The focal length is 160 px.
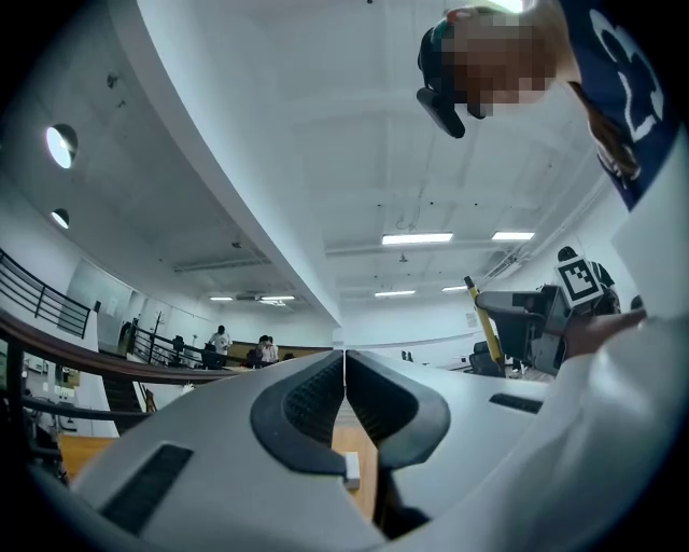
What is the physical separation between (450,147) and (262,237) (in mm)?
3087

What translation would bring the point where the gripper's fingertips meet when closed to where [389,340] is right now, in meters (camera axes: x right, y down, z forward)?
(1.607, 2.353, 5.504)

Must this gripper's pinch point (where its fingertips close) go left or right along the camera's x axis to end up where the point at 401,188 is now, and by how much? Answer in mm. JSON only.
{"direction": "right", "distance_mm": 1020}

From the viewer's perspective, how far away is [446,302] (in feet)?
19.16

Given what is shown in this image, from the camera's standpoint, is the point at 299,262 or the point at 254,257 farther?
the point at 254,257

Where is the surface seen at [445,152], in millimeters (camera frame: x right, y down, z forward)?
(1645, -2008, 2054)

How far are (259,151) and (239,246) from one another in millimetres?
1949

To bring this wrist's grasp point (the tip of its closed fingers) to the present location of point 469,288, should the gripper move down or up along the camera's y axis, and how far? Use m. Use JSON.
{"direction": "up", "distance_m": 0.029}

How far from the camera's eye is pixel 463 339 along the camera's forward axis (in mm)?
5208

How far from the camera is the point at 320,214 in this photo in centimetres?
319.0

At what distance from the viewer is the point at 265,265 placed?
4.45m

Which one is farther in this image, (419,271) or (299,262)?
(419,271)

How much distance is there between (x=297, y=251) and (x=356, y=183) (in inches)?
62.88

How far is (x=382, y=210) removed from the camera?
314.7 centimetres

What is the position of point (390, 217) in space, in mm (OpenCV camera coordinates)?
(961, -1221, 3290)

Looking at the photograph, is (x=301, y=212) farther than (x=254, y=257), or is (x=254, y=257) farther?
(x=254, y=257)

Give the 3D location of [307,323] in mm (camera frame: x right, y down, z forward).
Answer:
(-1498, 1968, 6228)

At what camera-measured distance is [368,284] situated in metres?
5.69

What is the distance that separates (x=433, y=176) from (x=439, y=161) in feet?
0.98

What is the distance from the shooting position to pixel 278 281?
17.519 ft

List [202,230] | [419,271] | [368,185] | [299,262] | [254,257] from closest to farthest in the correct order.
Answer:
[299,262] < [368,185] < [202,230] < [254,257] < [419,271]

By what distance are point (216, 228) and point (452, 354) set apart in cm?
831.7

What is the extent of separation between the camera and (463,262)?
4671 mm

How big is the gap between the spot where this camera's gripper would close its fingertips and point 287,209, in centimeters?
219.9

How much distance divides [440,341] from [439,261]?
3.06 meters

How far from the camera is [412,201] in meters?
2.92

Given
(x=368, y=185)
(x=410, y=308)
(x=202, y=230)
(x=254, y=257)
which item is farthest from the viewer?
(x=410, y=308)
